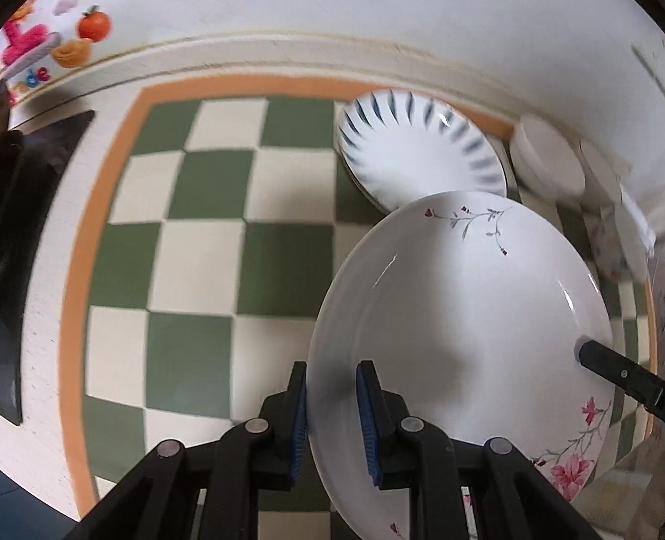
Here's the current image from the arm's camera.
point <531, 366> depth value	146 mm.
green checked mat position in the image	<196, 265>
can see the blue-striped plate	Yes.
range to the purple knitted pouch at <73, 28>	Not in the image.
